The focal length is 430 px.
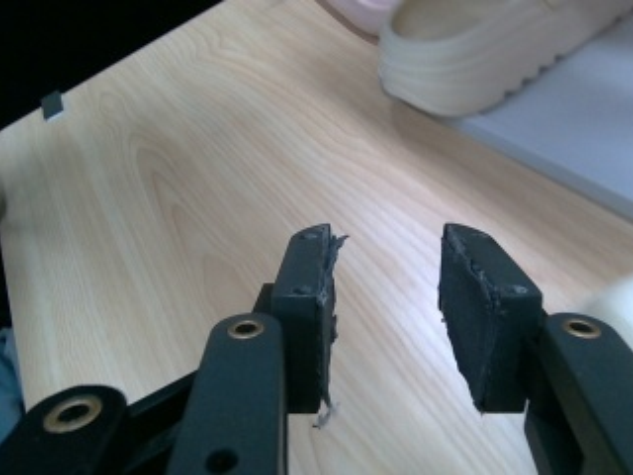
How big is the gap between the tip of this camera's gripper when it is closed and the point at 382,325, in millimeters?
111

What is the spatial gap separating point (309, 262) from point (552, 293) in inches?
6.27

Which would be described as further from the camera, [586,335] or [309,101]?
[309,101]

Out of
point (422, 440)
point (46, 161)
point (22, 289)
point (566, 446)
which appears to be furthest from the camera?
point (46, 161)

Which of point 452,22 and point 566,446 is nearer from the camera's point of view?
point 566,446

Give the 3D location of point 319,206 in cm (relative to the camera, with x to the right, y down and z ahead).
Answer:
(0.3, -1.9, 27.4)

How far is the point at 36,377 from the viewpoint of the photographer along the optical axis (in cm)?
26.6

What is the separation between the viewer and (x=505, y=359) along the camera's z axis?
0.074 meters

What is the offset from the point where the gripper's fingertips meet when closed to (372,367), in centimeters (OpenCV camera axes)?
(0.9, 5.6, 9.3)

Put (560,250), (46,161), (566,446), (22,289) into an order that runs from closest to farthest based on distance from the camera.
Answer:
(566,446)
(560,250)
(22,289)
(46,161)

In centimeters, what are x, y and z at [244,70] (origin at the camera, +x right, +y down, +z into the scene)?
(-6.5, -15.3, 39.8)

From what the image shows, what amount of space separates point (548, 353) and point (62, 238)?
13.82 inches

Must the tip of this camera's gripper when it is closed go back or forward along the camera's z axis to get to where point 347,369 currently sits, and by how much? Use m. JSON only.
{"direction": "forward", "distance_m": 0.096}

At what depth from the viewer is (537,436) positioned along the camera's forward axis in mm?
66

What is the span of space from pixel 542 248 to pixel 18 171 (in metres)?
0.439

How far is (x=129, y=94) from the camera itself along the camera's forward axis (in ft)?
1.427

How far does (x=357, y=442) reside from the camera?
18.7 centimetres

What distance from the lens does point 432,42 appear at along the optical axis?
0.757ft

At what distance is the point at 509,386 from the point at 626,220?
0.181 meters

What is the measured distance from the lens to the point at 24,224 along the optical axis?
360mm

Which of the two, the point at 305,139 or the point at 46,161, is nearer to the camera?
the point at 305,139

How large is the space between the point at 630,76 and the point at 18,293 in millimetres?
424

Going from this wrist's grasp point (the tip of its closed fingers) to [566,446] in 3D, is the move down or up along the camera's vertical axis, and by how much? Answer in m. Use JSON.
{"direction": "down", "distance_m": 0.025}

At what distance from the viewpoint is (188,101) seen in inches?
15.53

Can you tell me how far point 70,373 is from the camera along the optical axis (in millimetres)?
259

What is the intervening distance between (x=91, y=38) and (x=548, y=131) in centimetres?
51.1

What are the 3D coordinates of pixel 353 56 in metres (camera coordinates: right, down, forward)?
(0.031, -0.153, 0.361)
